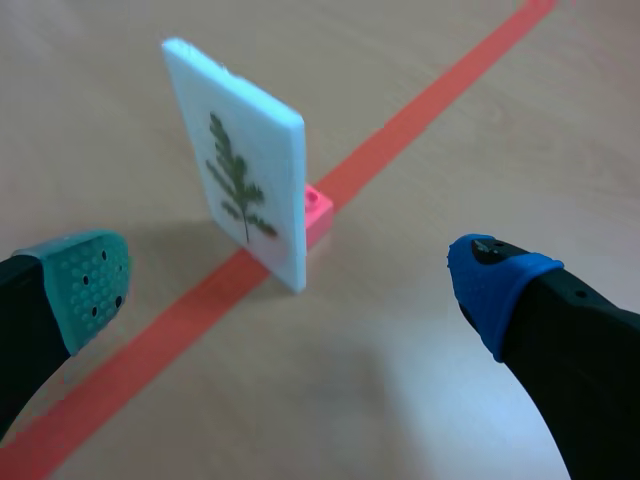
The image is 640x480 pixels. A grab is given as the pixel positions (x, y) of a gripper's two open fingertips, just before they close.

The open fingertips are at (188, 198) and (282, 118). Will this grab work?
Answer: Yes

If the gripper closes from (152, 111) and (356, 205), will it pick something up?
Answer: Yes

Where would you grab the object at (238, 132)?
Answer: [[165, 99], [338, 235]]

